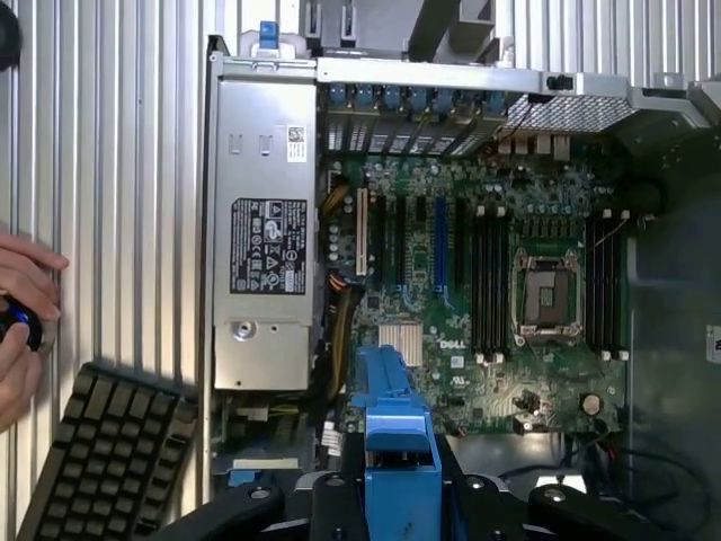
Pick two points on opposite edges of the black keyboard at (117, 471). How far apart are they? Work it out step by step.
Real span ~ 12.0 cm
Edges: (52, 447), (172, 491)
Apparent span = sqrt((172 - 52)**2 + (491 - 447)**2) = 128 px
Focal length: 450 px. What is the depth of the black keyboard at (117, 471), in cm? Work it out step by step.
Distance = focal length * real span / apparent span = 450 * 12.0 / 128 = 42.2 cm
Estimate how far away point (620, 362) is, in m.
0.48
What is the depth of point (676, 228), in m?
0.41
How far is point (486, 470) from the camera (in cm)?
46.8
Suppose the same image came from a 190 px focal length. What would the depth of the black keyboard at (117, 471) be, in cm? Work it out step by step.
Distance = focal length * real span / apparent span = 190 * 12.0 / 128 = 17.8 cm
